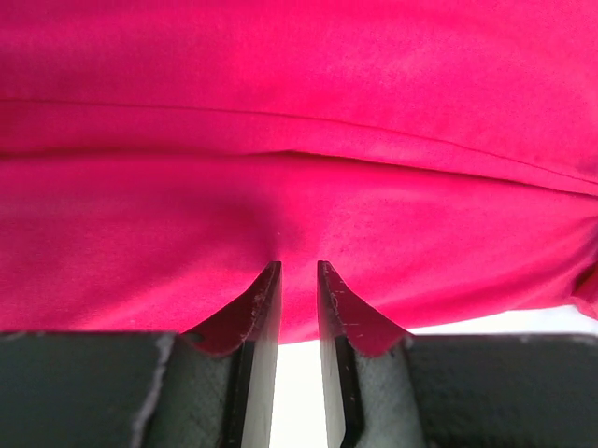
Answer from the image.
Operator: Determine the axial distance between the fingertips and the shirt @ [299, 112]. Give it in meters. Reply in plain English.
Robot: The shirt @ [299, 112] lies ahead of the gripper tips, along the gripper axis, by 0.025 meters.
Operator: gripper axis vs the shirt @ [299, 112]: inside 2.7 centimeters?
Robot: nope
